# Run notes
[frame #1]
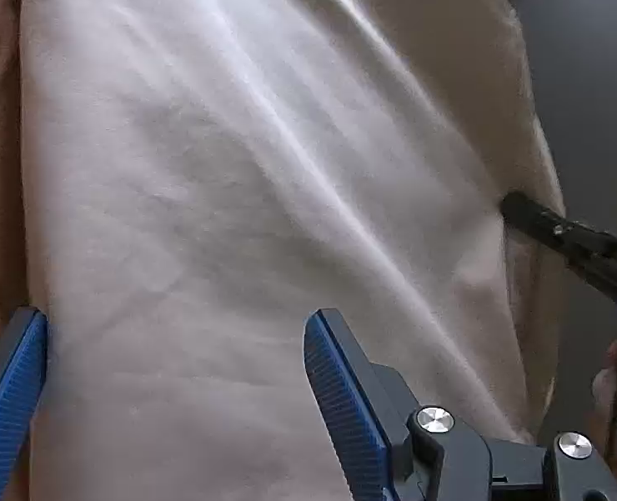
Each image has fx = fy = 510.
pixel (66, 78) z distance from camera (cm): 13.1
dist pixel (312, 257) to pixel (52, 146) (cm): 9.2
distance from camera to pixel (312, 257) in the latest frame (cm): 17.4
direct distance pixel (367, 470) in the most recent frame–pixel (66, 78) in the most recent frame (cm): 12.9
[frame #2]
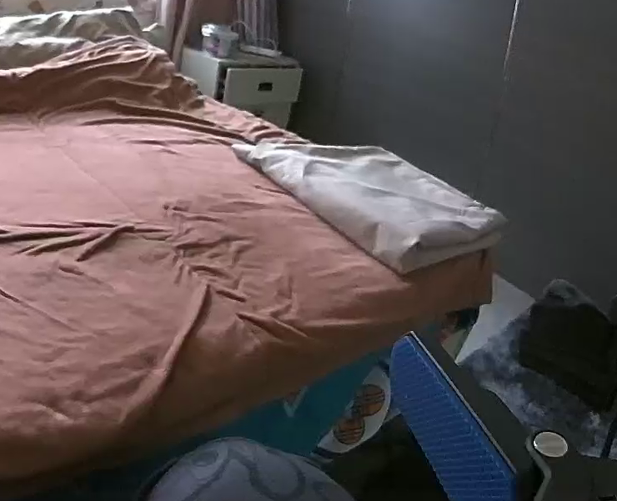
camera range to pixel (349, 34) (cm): 193.7
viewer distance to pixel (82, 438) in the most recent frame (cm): 36.6
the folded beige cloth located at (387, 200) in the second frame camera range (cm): 79.2
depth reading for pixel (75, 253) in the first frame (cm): 12.0
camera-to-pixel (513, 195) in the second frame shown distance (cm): 163.2
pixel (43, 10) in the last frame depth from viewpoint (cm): 162.8
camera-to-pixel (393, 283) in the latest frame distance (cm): 67.6
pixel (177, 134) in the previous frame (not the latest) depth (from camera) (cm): 14.4
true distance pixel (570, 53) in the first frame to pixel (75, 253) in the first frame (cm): 170.5
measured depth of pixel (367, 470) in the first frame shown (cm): 8.4
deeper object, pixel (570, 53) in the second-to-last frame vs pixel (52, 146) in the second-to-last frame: pixel (570, 53) in the second-to-last frame
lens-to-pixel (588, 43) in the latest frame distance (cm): 132.9
